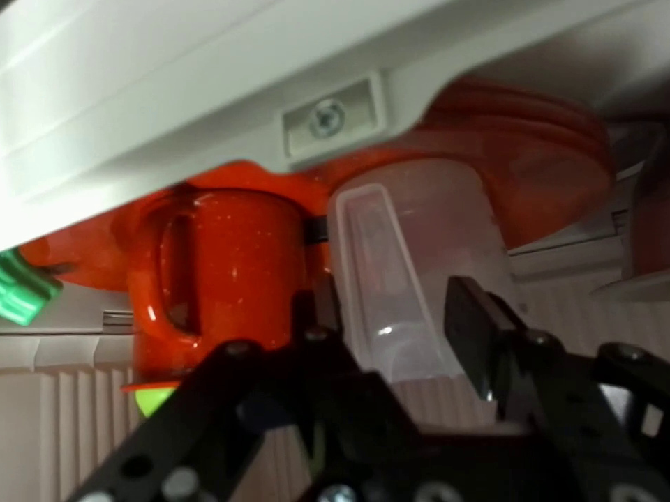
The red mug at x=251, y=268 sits 20.5 centimeters from the camera.
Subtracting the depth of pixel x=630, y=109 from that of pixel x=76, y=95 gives -10.9 centimeters.
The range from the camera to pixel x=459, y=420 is 34.0 centimeters.
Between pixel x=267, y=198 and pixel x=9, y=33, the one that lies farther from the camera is pixel x=267, y=198.
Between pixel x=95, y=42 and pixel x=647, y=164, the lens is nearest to pixel x=95, y=42.
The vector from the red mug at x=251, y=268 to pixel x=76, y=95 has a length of 10.3 centimeters.
